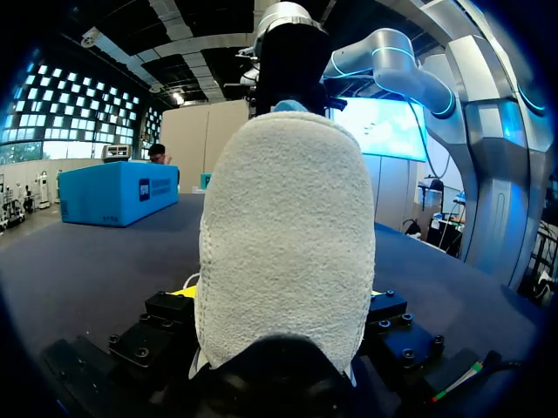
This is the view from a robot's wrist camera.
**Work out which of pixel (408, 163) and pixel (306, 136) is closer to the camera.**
pixel (306, 136)

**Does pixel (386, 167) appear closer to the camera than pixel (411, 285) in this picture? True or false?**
False

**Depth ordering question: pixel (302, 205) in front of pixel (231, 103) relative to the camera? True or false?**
True

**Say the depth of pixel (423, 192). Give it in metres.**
2.20

